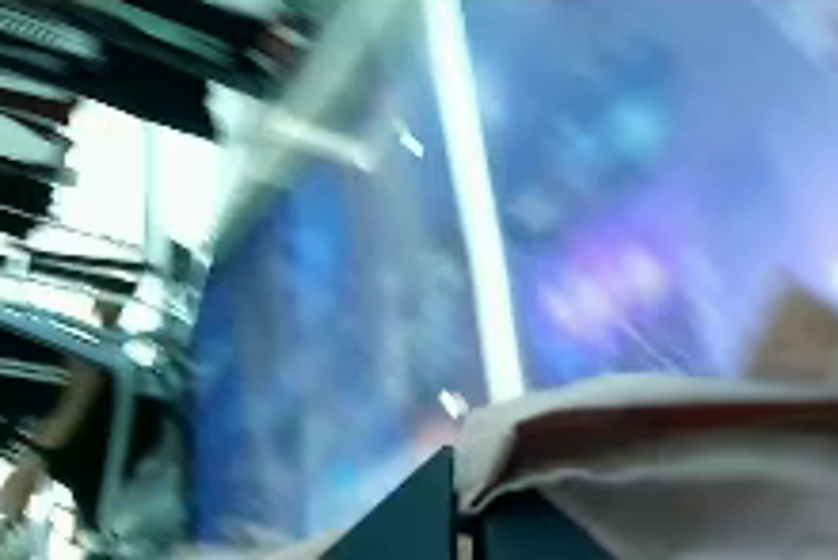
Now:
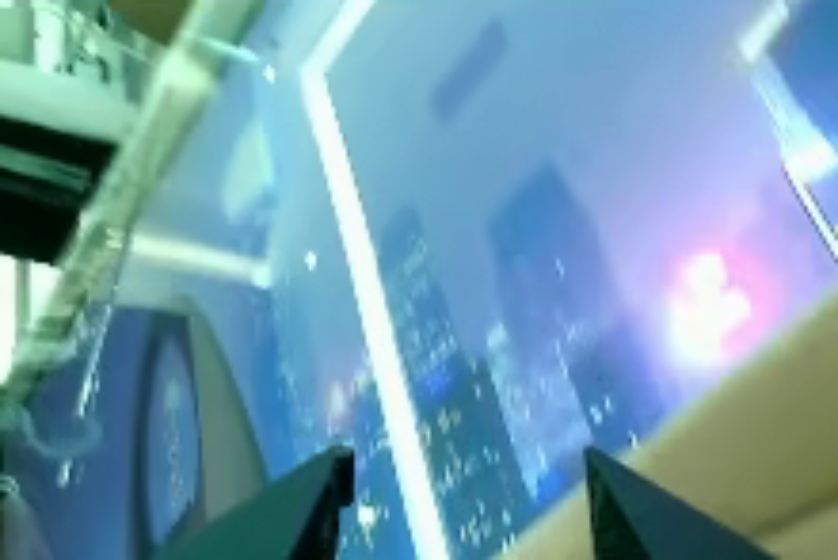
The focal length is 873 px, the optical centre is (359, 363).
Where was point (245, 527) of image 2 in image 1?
on the gripper
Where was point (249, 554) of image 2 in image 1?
on the gripper
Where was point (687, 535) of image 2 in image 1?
on the gripper
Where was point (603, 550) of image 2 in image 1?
on the gripper
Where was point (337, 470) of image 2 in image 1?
on the gripper
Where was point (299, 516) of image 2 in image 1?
on the gripper
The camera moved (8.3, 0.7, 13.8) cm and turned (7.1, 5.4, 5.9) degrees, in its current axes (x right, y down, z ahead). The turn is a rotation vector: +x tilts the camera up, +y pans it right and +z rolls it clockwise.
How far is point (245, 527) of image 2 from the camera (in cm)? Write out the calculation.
Same point in image 1: it moves with the camera, so can't triangulate
Depth by eye ≈ 12.7 cm
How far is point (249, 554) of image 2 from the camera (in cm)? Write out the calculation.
Same point in image 1: it moves with the camera, so can't triangulate
Depth by eye ≈ 11.8 cm
